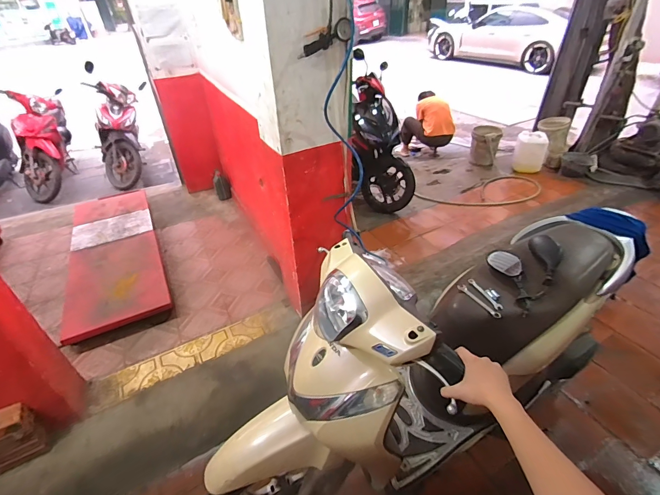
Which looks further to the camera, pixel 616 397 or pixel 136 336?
pixel 136 336

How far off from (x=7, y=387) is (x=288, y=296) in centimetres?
128.6

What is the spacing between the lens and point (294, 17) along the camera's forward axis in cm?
119.7

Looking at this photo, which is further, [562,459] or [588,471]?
[588,471]

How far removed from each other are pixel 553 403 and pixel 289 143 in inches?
64.49

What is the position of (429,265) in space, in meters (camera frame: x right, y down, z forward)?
(0.688, 0.125, 2.386)

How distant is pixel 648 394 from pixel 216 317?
2.208m

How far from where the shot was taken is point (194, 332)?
79.83 inches

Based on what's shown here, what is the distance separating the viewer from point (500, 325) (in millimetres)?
1101

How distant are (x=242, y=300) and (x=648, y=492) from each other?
204.2 cm

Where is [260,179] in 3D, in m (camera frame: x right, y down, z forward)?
(-0.448, -0.433, 2.215)

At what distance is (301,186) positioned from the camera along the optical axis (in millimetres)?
1603

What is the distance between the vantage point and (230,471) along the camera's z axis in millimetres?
1008

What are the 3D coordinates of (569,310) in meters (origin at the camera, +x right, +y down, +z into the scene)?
(0.795, 0.210, 1.150)

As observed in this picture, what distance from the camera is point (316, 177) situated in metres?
1.605

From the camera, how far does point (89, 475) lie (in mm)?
1470

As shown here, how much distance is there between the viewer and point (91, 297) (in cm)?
214.2

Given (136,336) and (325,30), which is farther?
(136,336)

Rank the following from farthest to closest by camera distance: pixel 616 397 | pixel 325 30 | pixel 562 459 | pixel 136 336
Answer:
pixel 136 336
pixel 616 397
pixel 325 30
pixel 562 459

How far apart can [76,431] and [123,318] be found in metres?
0.675

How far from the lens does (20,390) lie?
1385mm

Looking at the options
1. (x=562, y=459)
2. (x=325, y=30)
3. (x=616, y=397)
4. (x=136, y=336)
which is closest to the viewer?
(x=562, y=459)

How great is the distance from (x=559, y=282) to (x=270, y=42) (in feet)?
4.193
